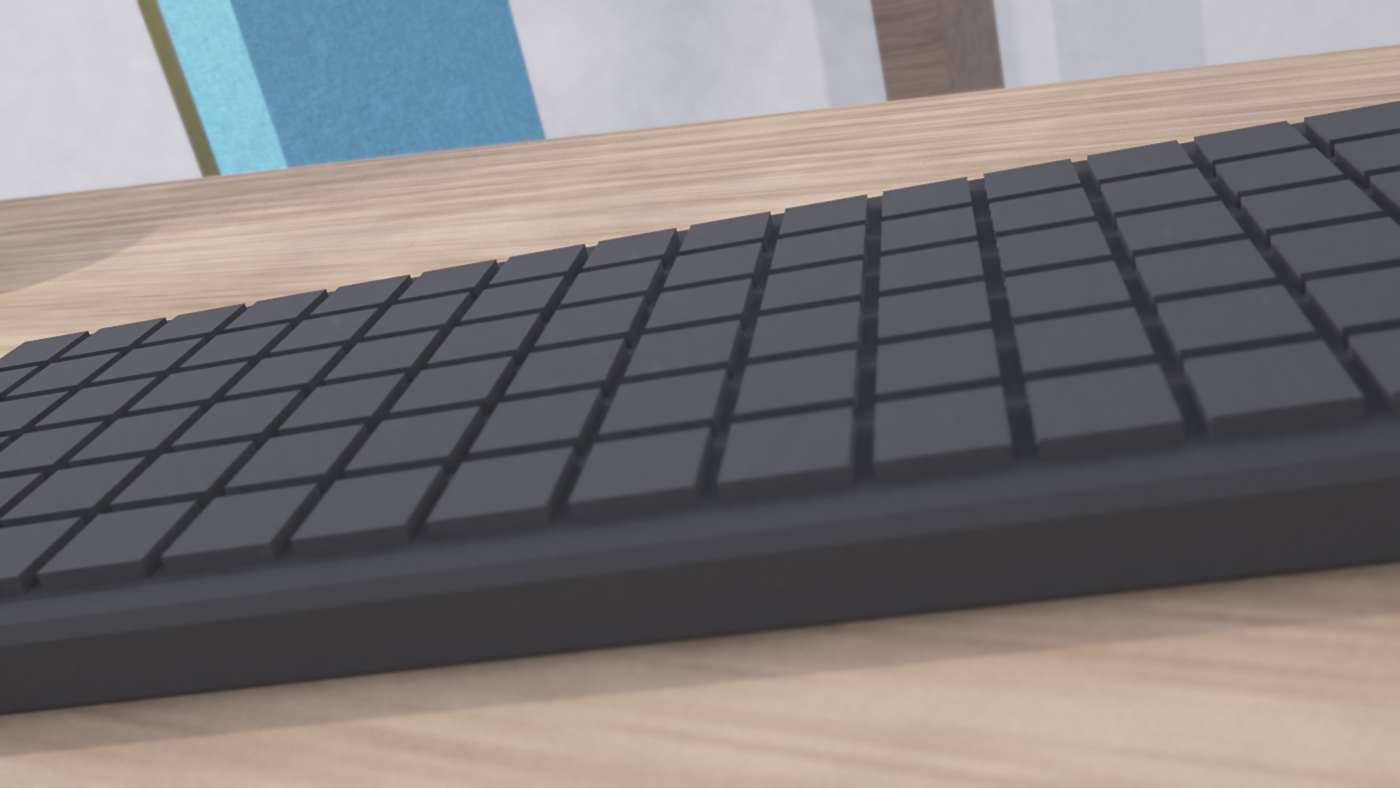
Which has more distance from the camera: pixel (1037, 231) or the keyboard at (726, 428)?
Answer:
pixel (1037, 231)
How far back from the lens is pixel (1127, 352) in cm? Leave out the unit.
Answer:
17.2
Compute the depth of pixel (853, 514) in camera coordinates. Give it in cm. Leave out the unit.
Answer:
15.6
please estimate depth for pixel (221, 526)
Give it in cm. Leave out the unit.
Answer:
18.4
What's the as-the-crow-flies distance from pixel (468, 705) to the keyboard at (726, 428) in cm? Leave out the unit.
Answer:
5.0
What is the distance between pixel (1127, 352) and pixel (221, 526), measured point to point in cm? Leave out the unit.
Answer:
12.2
